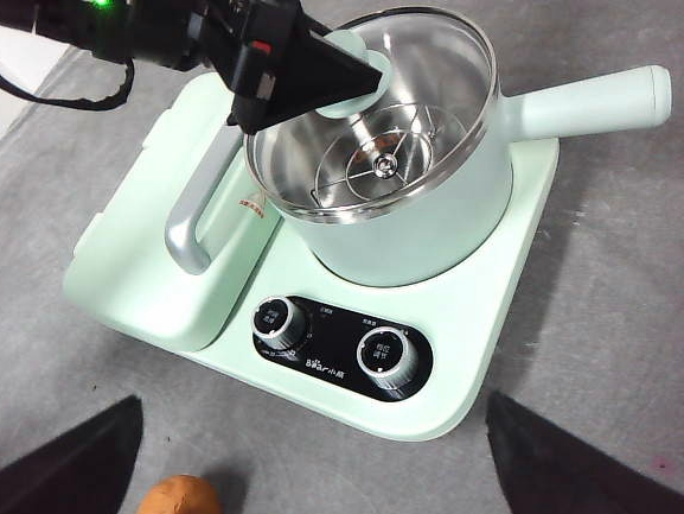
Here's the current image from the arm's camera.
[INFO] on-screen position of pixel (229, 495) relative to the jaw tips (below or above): below
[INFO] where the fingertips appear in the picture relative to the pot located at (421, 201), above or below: below
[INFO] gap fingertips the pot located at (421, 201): 18.7 centimeters
